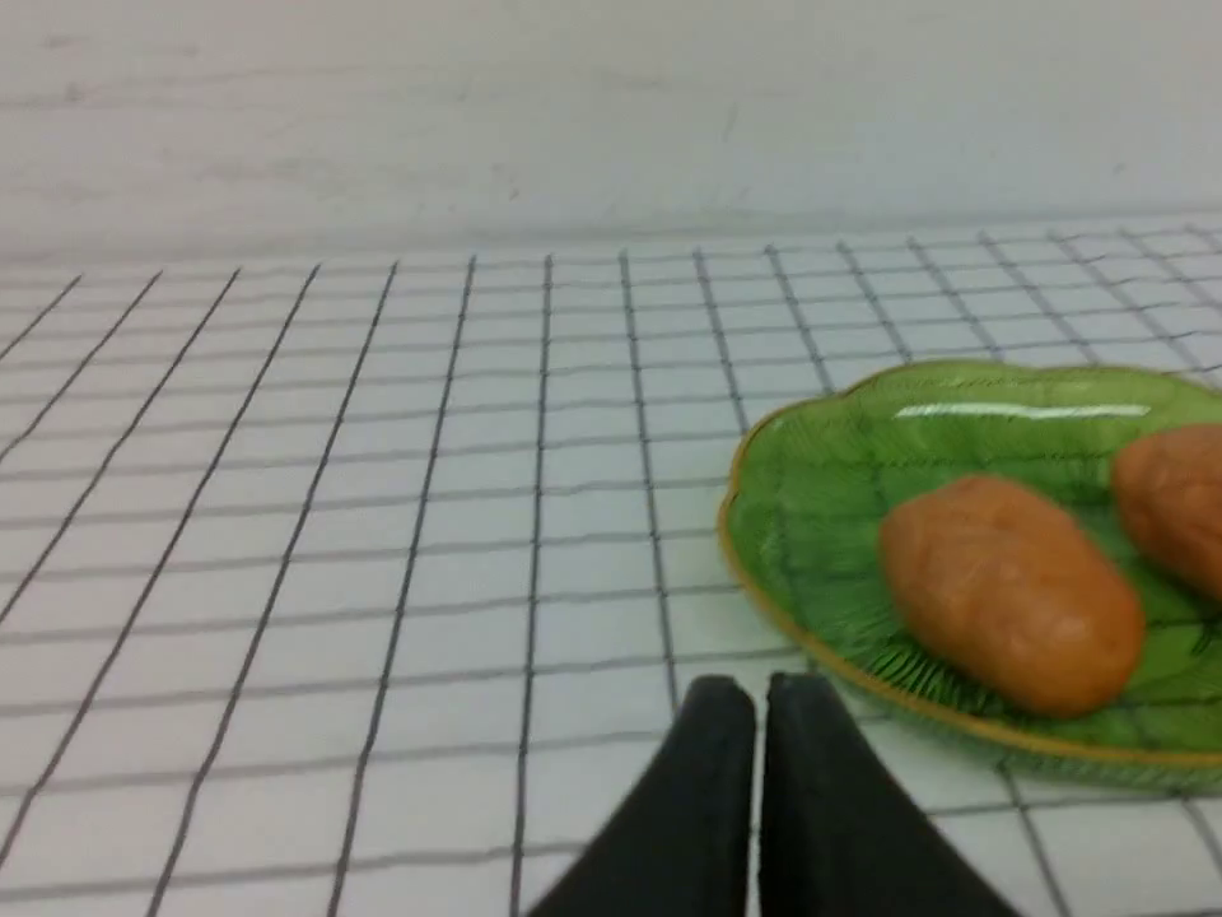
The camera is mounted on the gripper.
Question: Check whether the width of one of the potatoes is under 9 cm. Yes or no?
Answer: Yes.

Question: depth of the green plate
Use cm. A rough figure will do.
Answer: I'd estimate 46 cm.

Question: From end to end, how long is one of the potatoes? Use cm. A rough figure will do.
Answer: I'd say 9 cm.

Question: In this picture, how far from the camera is the potatoes? Use cm. A rough figure will do.
Answer: Maybe 34 cm.

